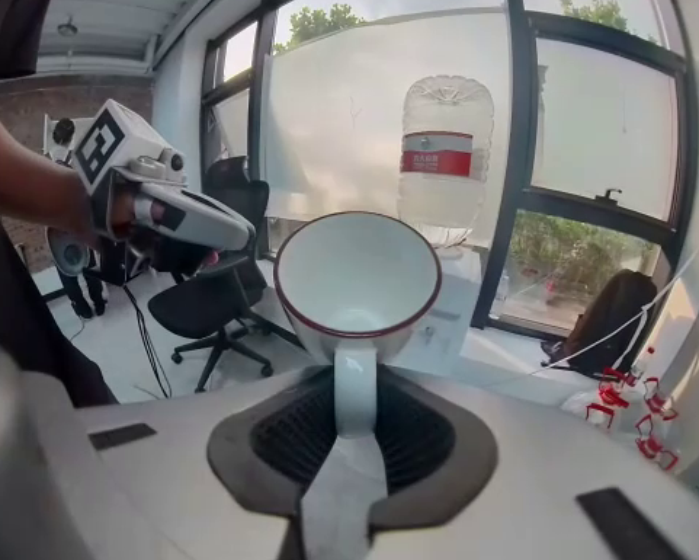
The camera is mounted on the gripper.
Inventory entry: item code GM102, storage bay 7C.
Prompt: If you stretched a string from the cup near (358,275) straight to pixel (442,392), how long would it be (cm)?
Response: Just about 6.7 centimetres.

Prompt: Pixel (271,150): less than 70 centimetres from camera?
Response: no

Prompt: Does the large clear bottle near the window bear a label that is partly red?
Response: Yes, it does.

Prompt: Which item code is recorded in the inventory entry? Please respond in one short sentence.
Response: The recorded item code is GM102.

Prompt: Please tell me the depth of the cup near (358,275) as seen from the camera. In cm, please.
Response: Close to 11.4 centimetres.

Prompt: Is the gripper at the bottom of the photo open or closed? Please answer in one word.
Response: Closed

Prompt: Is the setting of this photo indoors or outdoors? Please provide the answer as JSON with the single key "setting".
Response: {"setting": "indoors"}

